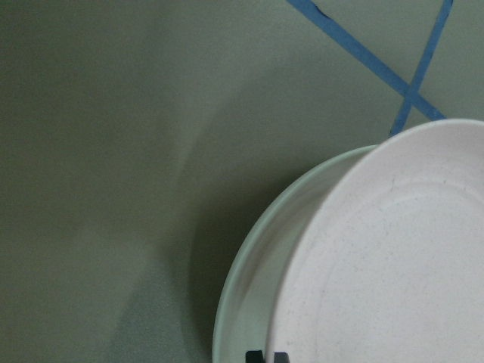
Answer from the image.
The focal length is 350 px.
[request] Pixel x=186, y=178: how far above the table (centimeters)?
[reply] 0.0
